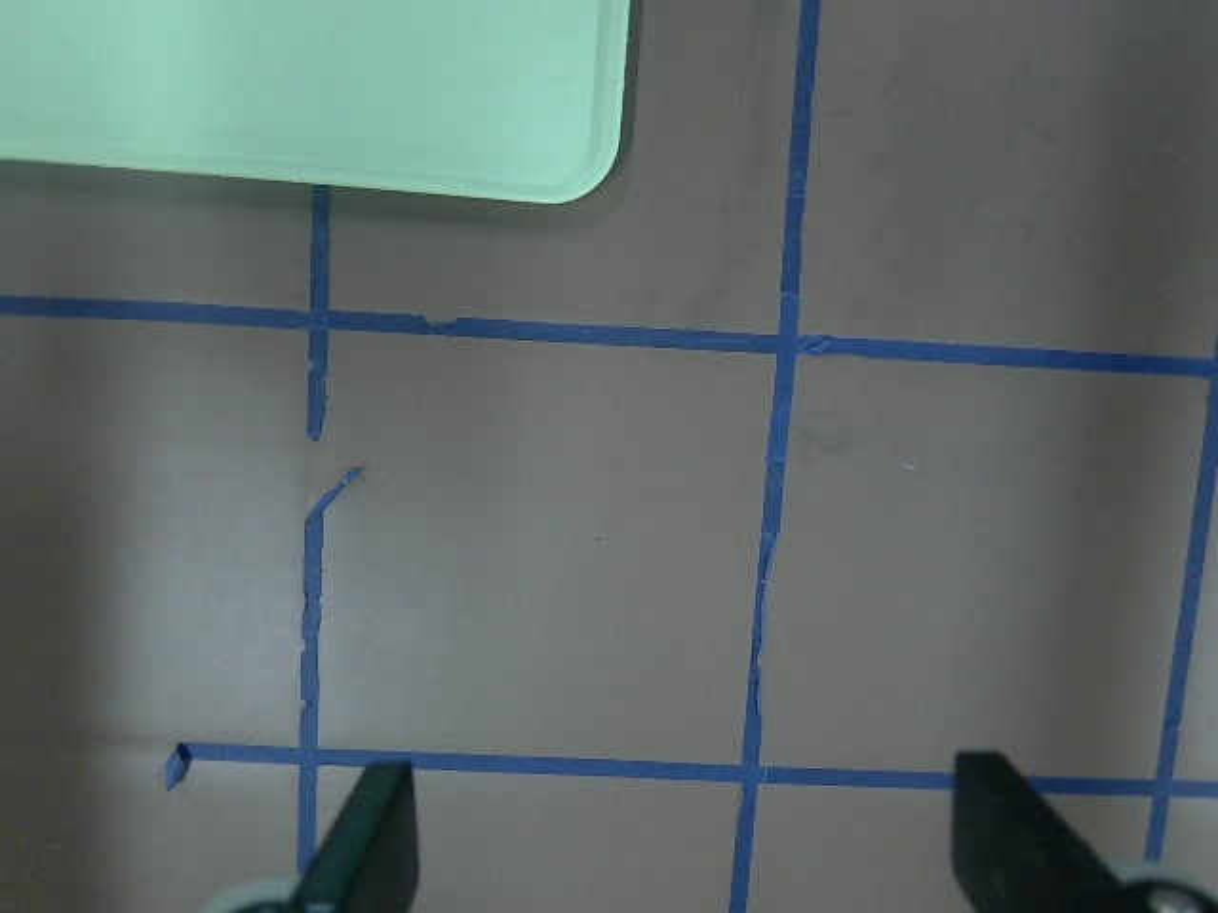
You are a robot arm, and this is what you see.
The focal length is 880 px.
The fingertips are 12 inches off the table.
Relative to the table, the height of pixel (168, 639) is 0 inches.
